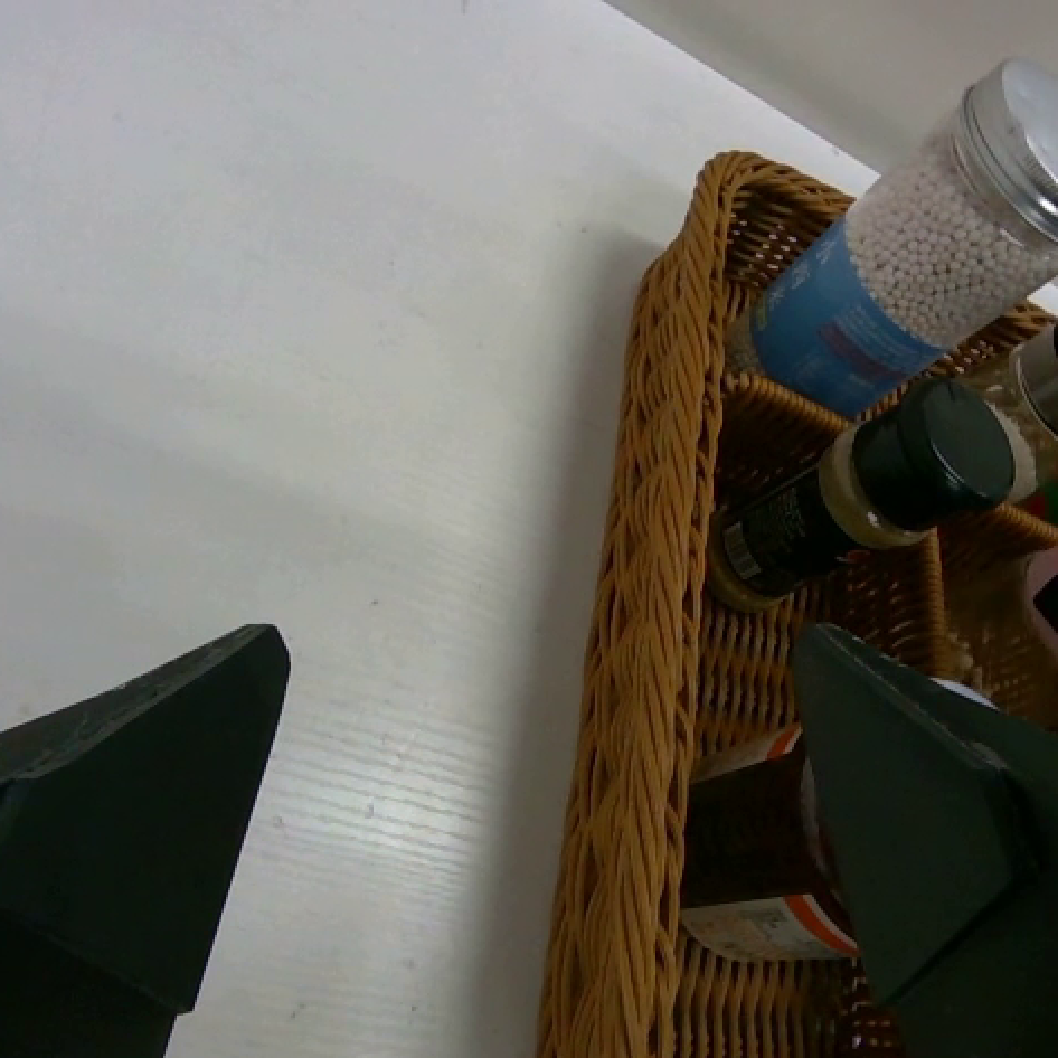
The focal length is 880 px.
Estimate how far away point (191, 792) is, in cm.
11.6
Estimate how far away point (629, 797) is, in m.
0.218
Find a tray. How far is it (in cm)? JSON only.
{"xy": [685, 676], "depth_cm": 23.5}
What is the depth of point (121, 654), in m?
0.228
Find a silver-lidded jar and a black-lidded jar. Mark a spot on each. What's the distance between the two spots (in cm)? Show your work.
Silver-lidded jar: at (1018, 180), depth ≈ 23.5 cm
Black-lidded jar: at (929, 459), depth ≈ 23.3 cm
Difference across the image ≈ 8.1 cm
Depth difference = 23.5 - 23.3 = 0.2 cm
Total distance = √(difference across the image² + depth difference²) = √(8.1² + 0.2²) = 8.1 cm
